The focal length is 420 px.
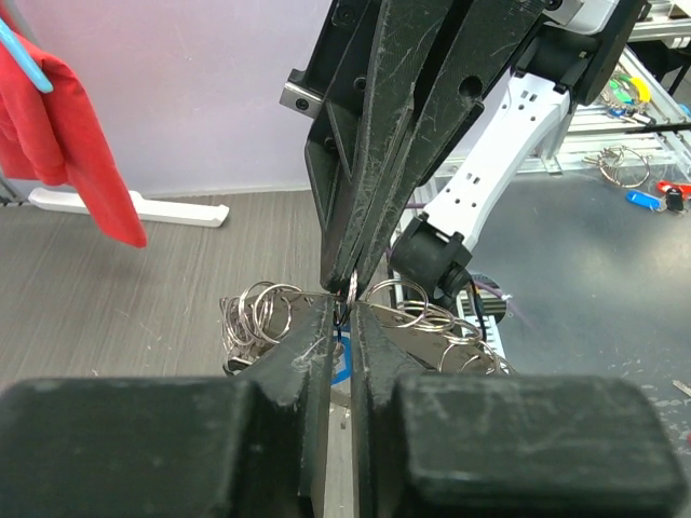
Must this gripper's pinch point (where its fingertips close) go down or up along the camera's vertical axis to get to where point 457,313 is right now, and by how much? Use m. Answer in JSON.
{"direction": "down", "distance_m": 0.053}

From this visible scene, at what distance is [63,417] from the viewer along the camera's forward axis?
33 millimetres

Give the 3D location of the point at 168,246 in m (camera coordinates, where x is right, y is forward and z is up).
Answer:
(-0.285, 0.680, 0.023)

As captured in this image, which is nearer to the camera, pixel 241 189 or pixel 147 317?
pixel 147 317

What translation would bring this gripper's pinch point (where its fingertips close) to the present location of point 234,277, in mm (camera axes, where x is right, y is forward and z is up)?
(-163, 484, -9)

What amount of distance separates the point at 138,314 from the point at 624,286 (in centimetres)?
68.4

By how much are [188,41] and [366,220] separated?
0.597 m

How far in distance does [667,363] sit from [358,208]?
557 mm

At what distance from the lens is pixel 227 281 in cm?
63.0

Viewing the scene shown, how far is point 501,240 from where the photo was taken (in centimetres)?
64.6

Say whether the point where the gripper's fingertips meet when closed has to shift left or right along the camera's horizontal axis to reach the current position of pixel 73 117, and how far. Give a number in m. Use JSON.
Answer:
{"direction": "left", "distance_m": 0.251}

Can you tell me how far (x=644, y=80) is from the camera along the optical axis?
869mm

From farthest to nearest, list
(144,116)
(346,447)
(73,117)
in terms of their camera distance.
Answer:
(144,116) > (346,447) > (73,117)

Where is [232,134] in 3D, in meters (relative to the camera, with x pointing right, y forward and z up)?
(-0.193, 0.721, 0.216)

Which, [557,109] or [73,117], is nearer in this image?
[73,117]

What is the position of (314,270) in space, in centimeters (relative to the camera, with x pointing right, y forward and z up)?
(-4.6, 63.3, -1.4)

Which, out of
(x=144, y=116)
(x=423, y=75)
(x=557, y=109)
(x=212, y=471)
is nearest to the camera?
(x=212, y=471)

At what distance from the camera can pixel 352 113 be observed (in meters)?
0.169

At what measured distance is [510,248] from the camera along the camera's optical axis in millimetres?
634

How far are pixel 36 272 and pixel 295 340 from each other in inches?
28.92

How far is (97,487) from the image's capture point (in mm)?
30

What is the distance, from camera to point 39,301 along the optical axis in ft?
2.059

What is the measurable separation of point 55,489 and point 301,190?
730mm

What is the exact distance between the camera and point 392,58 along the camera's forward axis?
130mm

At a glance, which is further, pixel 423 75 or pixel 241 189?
pixel 241 189

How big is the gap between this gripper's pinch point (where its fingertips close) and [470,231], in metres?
0.336

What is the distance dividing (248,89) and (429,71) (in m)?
0.590
